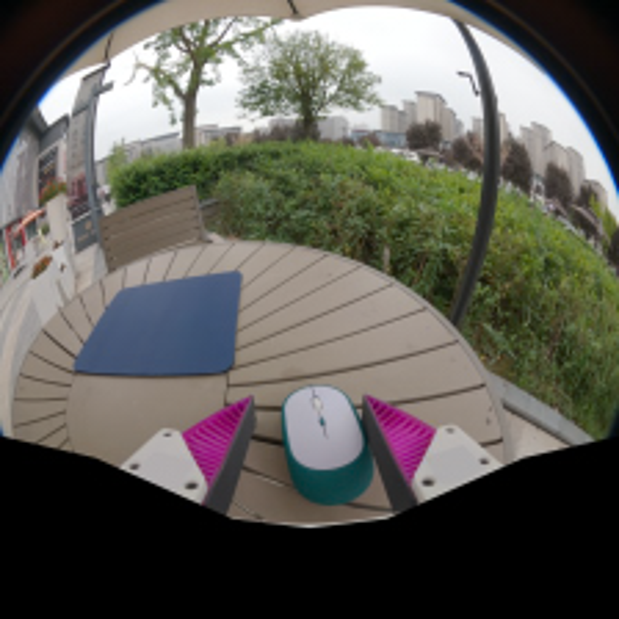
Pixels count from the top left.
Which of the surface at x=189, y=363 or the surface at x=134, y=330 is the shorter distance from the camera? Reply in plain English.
Of the surface at x=189, y=363 and the surface at x=134, y=330, the one in front from the camera's view is the surface at x=189, y=363.
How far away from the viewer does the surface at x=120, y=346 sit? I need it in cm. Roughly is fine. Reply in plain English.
From the lens, the surface at x=120, y=346 is about 24 centimetres away.
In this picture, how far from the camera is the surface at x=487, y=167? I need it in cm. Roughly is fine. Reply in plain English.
The depth of the surface at x=487, y=167 is 38 centimetres.
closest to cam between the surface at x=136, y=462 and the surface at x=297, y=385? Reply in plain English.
Of the surface at x=136, y=462 and the surface at x=297, y=385, the camera is closer to the surface at x=136, y=462.
